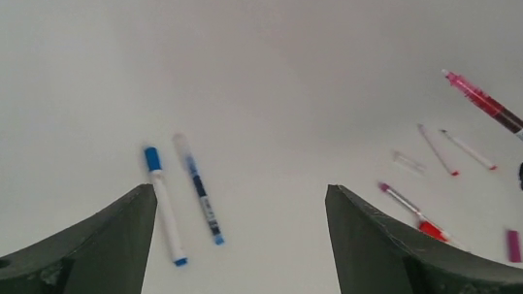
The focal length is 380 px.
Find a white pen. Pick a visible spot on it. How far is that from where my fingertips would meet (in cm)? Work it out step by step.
Where the fingertips would meet: pixel (237, 194), depth ≈ 14.9 cm
White pen: pixel (179, 257), depth ≈ 40.6 cm
Forward = object depth − fingertip depth = 40.6 − 14.9 = 25.7 cm
Right of the fingertips ≈ -6.7 cm
Down from the fingertips ≈ 10.0 cm
Total distance = √(forward² + right² + down²) = √(25.7² + (-6.7)² + 10.0²) = 28.4 cm
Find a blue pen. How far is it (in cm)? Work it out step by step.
Pixel: (179, 139)
Edges: (177, 134), (221, 243)
Span in pixels = √((221 − 177)² + (243 − 134)²) = 118 px
Actual span ≈ 14.8 cm
Distance = focal length × actual span ÷ span in pixels = 380 × 14.8 ÷ 118 = 47.7 cm
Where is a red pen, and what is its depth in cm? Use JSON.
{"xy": [491, 107], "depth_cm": 24.2}
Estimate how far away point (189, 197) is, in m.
0.45
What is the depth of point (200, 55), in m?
0.54
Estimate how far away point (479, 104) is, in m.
0.24
